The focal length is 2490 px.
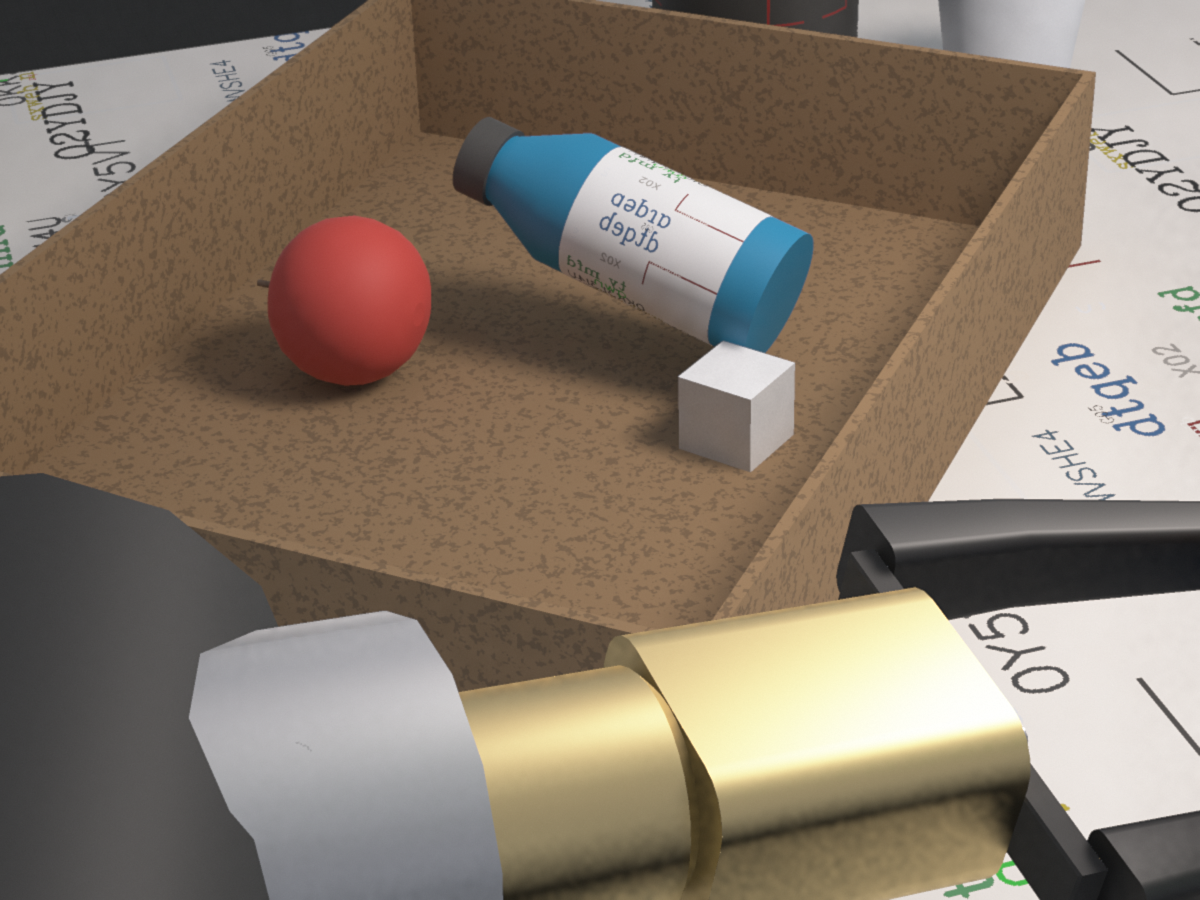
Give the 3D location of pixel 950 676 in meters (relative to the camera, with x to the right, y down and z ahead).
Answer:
(0.060, 0.039, 0.426)

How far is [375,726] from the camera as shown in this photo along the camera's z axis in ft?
1.225

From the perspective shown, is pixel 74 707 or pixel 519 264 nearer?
pixel 74 707

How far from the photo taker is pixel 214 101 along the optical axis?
1.138m

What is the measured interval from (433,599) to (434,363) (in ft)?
0.836

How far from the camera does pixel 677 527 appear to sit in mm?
827

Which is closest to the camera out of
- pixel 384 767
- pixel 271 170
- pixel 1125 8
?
pixel 384 767

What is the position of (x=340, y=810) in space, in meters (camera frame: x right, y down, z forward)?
(-0.038, 0.053, 0.365)

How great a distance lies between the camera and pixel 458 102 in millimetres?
1081

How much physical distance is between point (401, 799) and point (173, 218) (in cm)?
58.7

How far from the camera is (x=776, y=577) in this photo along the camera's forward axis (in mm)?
694

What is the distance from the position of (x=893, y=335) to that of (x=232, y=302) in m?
0.256

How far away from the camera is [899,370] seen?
2.535 feet

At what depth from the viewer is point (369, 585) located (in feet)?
2.257

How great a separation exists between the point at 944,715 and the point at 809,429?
0.463 metres

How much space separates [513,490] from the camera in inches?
33.43

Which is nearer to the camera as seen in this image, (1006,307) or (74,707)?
(74,707)

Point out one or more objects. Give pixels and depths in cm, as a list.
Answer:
- block (736,406): 84.4 cm
